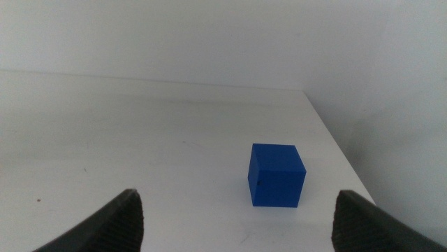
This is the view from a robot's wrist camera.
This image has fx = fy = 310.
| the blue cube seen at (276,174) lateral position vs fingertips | right: 0.05 m |
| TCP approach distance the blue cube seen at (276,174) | 0.19 m |
